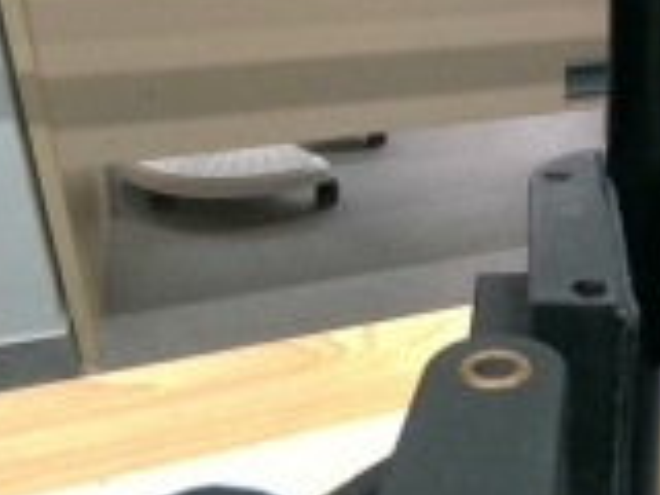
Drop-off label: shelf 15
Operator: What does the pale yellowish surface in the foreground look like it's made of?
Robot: It looks like wood, or a wood-grain laminate.
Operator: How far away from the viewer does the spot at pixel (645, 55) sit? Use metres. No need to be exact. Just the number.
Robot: 0.1
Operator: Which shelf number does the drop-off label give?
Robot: The label gives shelf 15.
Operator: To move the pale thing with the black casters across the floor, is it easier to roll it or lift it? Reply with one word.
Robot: Roll
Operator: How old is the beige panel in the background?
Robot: Can't tell from a photo.
